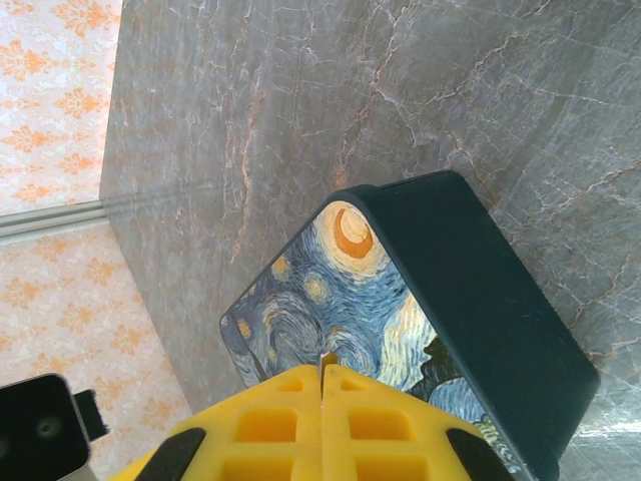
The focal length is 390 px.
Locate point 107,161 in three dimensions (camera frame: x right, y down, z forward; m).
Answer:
(-0.349, -0.121, 0.626)

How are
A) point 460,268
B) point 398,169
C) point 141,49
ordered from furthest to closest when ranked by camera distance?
point 141,49
point 398,169
point 460,268

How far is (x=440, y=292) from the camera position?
13.9 cm

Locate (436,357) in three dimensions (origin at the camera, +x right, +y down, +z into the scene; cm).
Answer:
(3.9, 4.1, 13.5)

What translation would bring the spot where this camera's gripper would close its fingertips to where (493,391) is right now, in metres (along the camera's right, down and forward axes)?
(0.056, 0.016, 0.036)

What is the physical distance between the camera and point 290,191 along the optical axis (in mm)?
294

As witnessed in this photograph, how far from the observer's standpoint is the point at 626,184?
145 mm

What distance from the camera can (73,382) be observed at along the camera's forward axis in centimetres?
63.8

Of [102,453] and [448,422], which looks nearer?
[448,422]

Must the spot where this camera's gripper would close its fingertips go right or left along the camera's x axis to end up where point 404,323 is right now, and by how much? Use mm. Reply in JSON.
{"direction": "right", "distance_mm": 28}

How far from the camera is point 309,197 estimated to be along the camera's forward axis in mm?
280

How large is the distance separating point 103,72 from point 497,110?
52.4cm

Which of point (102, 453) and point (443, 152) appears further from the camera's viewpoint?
point (102, 453)

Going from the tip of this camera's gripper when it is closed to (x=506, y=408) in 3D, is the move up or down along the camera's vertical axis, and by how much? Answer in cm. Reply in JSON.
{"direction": "down", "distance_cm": 2.1}

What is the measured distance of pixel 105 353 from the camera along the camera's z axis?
2.228ft

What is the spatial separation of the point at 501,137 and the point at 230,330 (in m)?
0.192

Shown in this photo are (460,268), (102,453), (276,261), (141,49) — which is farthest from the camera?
(102,453)

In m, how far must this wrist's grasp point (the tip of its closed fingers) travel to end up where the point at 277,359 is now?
0.131

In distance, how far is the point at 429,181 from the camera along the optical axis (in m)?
0.174

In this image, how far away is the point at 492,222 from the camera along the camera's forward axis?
0.184 metres

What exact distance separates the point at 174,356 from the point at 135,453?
0.179m

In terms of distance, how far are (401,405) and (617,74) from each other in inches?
5.67

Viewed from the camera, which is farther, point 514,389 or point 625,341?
point 625,341

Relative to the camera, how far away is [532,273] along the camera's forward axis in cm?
17.9

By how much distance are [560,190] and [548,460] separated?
102 millimetres

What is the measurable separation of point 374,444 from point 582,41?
160 mm

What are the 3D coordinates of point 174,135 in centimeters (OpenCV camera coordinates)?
(-16.0, -10.9, 41.7)
